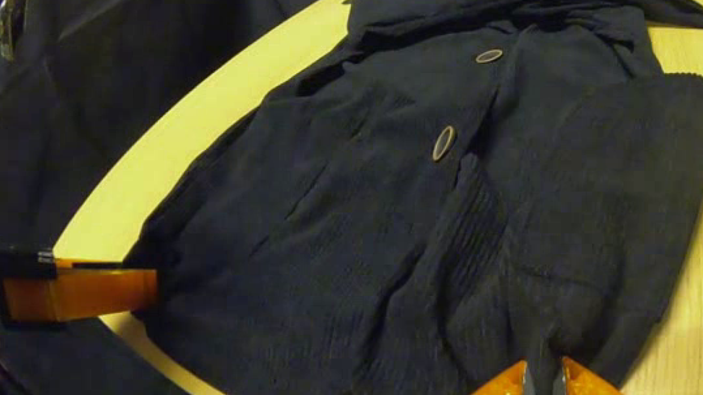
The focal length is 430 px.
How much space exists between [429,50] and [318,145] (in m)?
0.14

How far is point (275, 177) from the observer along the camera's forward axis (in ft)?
0.96

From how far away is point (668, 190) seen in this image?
14.4 centimetres

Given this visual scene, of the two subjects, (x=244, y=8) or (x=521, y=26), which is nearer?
(x=521, y=26)

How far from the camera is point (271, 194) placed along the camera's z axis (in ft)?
0.92

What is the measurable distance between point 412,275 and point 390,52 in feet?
0.91

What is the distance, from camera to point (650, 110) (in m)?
0.17

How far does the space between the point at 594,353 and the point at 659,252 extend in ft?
0.18

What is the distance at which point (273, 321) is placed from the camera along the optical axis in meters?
0.20

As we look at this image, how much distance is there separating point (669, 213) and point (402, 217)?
0.13 m

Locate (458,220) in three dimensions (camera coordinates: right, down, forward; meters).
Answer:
(0.047, 0.011, 0.184)

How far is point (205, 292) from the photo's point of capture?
0.796ft

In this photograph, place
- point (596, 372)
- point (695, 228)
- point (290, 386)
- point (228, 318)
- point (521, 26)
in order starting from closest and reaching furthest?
point (596, 372)
point (695, 228)
point (290, 386)
point (228, 318)
point (521, 26)

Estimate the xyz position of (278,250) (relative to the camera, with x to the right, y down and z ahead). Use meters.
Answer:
(-0.042, 0.032, 0.236)

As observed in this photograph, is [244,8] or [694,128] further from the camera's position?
[244,8]

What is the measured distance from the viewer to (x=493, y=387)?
0.367 ft

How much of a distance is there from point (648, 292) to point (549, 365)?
52 mm

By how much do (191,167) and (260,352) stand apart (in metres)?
0.21

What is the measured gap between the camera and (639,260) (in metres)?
0.13

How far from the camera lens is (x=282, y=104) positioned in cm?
36.0

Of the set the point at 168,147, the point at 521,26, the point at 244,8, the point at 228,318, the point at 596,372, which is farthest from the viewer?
the point at 244,8

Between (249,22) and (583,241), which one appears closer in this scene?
(583,241)

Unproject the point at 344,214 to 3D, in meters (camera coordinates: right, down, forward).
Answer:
(-0.004, 0.010, 0.233)
